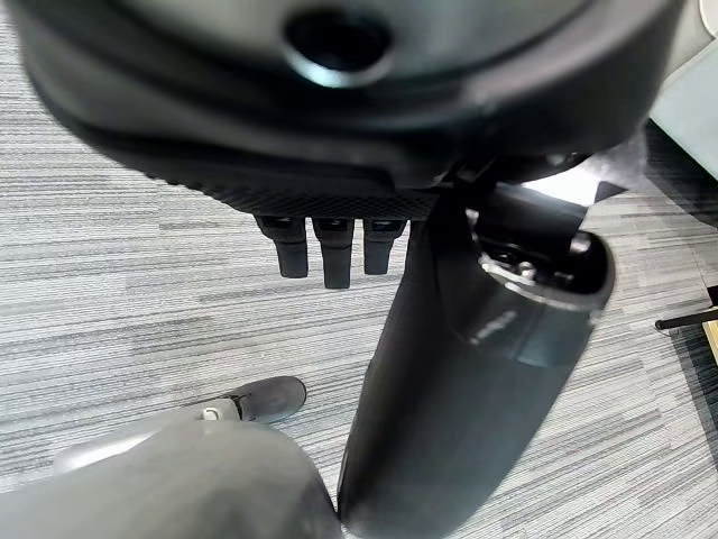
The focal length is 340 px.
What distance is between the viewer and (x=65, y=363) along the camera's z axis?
47.3 cm

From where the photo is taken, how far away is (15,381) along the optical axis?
0.452 metres

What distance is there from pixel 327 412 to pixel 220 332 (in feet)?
0.696

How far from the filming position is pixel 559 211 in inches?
2.47

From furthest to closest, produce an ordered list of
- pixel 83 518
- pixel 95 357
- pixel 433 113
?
pixel 95 357 → pixel 83 518 → pixel 433 113

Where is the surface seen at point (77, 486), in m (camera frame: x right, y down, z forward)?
(-0.119, 0.081, 0.134)

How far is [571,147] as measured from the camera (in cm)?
5.5

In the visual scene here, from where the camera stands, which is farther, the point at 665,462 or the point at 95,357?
the point at 665,462

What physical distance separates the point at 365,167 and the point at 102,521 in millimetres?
145

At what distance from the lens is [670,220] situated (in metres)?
0.955

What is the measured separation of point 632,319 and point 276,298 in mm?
828

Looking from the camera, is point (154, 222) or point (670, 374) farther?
point (670, 374)

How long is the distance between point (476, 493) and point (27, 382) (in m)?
0.632

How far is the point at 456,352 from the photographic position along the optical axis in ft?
0.193

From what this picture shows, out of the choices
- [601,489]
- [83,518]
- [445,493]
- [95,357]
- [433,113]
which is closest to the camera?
[433,113]

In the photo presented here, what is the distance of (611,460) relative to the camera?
0.723 m

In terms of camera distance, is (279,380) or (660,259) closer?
(279,380)

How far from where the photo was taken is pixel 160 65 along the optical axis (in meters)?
0.043

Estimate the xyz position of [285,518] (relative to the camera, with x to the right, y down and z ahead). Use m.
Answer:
(-0.031, 0.082, 0.118)

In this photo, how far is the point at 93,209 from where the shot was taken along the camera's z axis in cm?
51.6

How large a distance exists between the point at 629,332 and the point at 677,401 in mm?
211

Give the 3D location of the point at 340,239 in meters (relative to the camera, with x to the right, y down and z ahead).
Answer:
(-0.014, -0.018, 0.136)

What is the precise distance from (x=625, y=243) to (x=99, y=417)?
3.713ft
